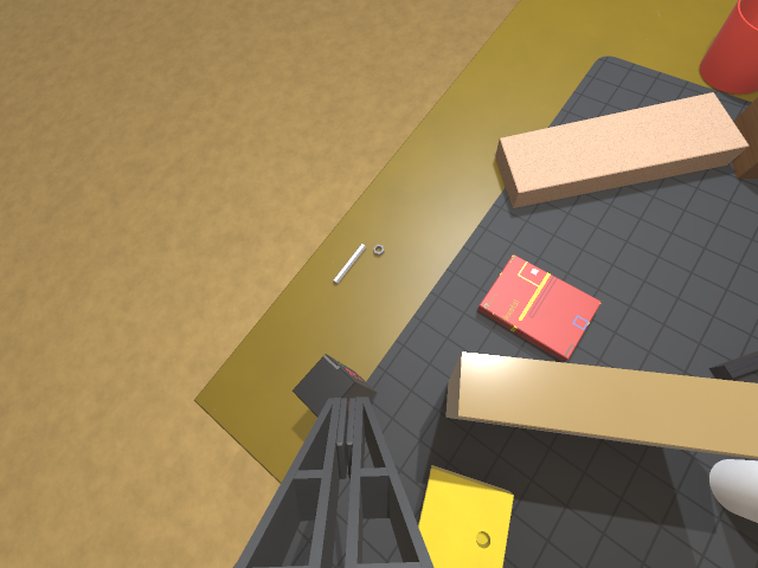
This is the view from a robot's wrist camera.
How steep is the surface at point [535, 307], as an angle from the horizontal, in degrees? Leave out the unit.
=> 0
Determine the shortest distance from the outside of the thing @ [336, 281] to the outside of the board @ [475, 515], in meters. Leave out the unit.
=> 0.184
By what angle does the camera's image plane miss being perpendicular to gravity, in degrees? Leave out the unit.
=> 22
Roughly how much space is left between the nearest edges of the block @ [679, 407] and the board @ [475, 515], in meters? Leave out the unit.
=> 0.039
